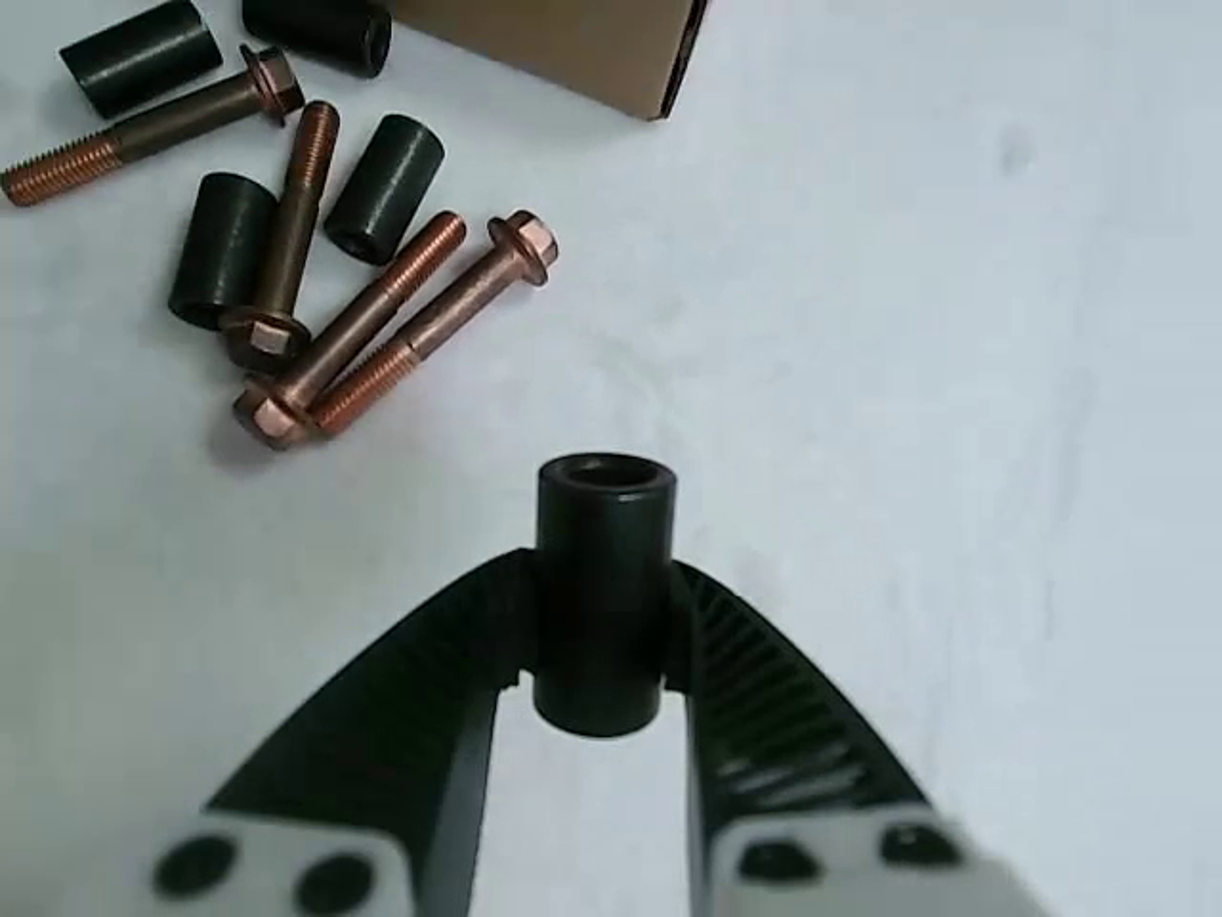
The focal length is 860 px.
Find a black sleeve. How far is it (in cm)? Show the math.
Position in the image: (606, 575)
Edges: (595, 738), (611, 454)
Apparent span = sqrt((611 - 595)^2 + (738 - 454)^2) = 284 px
Physical span: about 4.4 cm
Depth = focal length * physical span / apparent span = 860 * 4.4 / 284 = 13.3 cm
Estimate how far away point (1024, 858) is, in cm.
20.5
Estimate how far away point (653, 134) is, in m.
0.245
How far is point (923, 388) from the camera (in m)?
0.236
